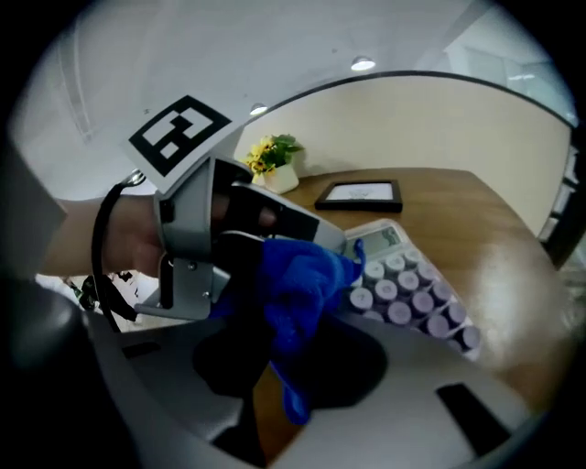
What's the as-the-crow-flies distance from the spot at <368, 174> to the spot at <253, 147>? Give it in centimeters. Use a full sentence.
Measured point to point, the spot at <368, 174> and the spot at <253, 147> are 34.0 cm apart.
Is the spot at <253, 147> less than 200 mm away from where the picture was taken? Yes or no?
no
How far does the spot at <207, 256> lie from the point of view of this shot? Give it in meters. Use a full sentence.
Seen from the camera, the spot at <207, 256> lies at a depth of 0.075 m.
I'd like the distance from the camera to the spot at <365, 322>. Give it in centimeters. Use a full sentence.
The spot at <365, 322> is at a depth of 6.6 cm.
